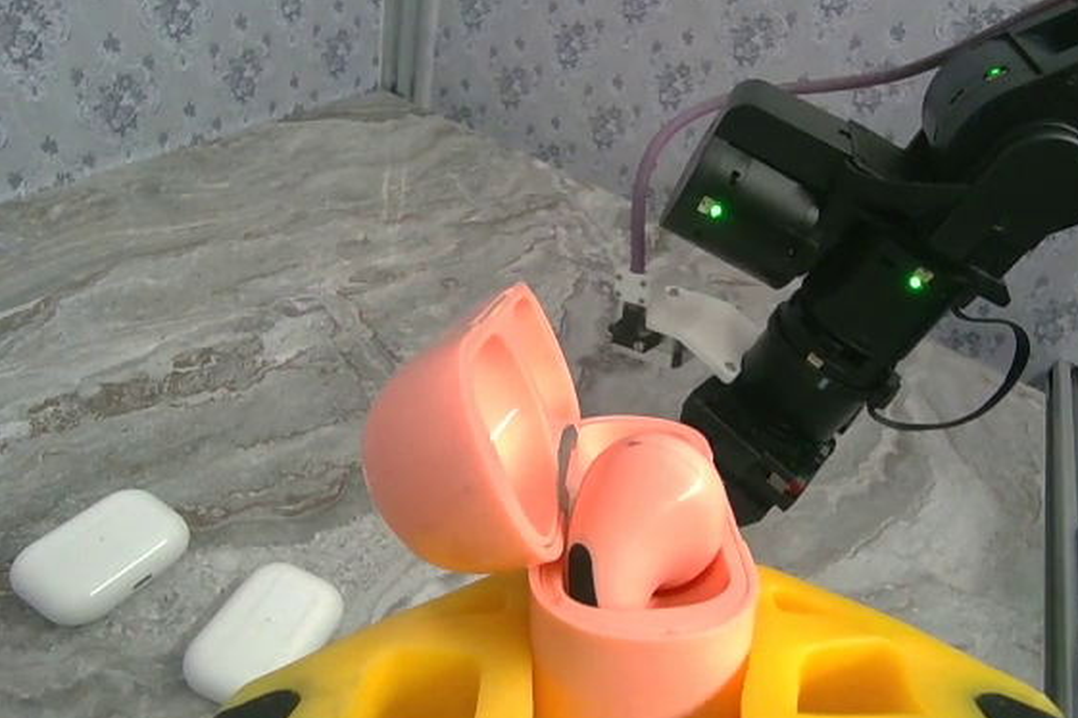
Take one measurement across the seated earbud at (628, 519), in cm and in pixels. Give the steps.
Actual size ≈ 1.5 cm
Edge pixels: (573, 510), (721, 535)
Size in the image = sqrt((721 - 573)^2 + (535 - 510)^2) = 150 px
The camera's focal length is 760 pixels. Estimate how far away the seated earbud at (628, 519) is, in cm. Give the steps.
Depth = focal length * actual size / size in the image = 760 * 1.5 / 150 = 7.6 cm
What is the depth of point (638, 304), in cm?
38.5
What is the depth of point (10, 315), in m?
0.425
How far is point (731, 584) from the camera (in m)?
0.069
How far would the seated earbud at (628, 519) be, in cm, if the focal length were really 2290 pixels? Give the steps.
Depth = focal length * actual size / size in the image = 2290 * 1.5 / 150 = 22.9 cm
